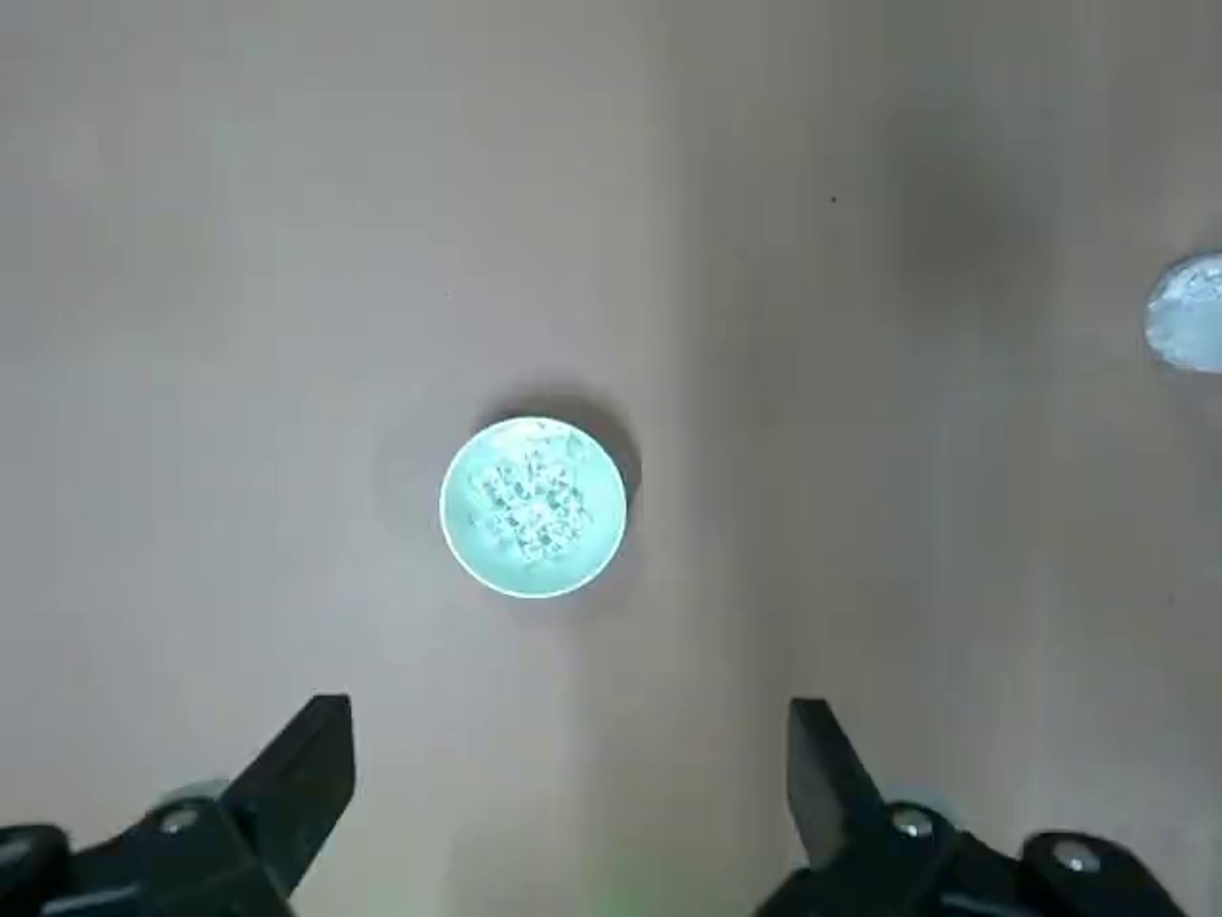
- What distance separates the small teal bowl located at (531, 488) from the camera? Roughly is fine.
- ~0.57 meters
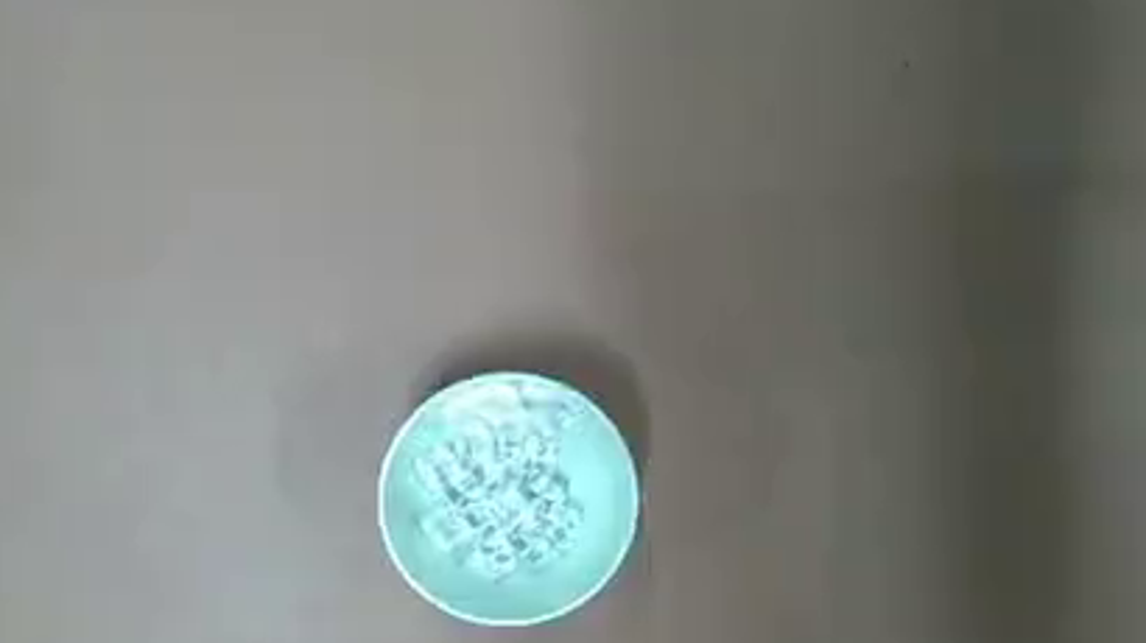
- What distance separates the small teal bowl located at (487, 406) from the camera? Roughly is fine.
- ~0.59 meters
